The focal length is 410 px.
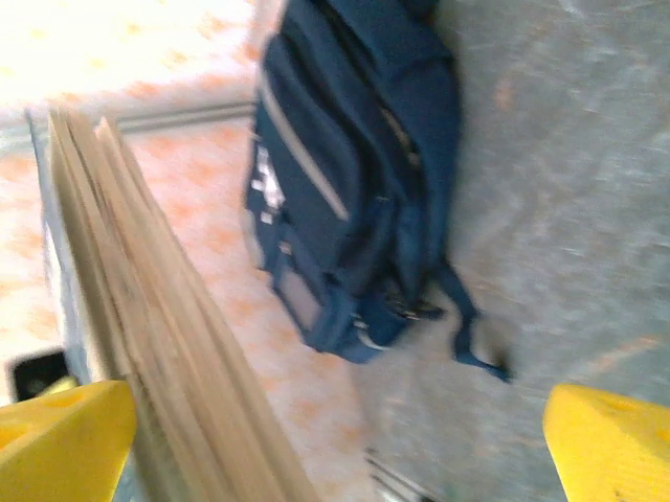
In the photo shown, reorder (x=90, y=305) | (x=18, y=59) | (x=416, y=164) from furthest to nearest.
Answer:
(x=18, y=59) → (x=416, y=164) → (x=90, y=305)

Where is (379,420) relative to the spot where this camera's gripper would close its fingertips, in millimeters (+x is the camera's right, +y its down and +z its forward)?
(63, 240, 553)

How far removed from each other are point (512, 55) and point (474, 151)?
0.229ft

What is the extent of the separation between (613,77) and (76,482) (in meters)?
0.26

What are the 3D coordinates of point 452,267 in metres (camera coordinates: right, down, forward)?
(0.101, 0.017, 0.364)

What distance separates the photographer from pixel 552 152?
0.799ft

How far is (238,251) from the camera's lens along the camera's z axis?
791mm

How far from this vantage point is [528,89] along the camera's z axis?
248 mm

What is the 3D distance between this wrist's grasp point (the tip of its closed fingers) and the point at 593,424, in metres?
0.05

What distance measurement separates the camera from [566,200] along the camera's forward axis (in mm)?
242

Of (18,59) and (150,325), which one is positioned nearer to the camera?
(150,325)

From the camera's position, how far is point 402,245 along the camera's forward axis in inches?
14.15

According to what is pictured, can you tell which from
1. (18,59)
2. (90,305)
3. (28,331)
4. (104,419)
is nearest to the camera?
(104,419)

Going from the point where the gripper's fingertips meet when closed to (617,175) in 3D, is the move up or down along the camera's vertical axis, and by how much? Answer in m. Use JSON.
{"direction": "up", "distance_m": 0.073}

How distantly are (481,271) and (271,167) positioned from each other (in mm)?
267

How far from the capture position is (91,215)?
0.399 ft

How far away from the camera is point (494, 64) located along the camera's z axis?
0.27 m

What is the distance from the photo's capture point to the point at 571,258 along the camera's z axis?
0.818 ft

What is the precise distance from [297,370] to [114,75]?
60.2cm

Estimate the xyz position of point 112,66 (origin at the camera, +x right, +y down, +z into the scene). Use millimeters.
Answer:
(-367, -294, 656)

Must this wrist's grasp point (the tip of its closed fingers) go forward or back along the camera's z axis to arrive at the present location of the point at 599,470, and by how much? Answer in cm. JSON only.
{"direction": "back", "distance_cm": 1.8}

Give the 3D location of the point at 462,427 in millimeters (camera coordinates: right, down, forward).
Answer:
(126, 185, 418)

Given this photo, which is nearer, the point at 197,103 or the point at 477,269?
the point at 477,269

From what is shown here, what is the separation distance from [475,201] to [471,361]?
13.3 centimetres

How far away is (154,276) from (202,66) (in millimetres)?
709

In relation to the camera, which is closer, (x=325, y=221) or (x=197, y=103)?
(x=325, y=221)

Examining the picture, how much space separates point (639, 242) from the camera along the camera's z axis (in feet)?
0.69
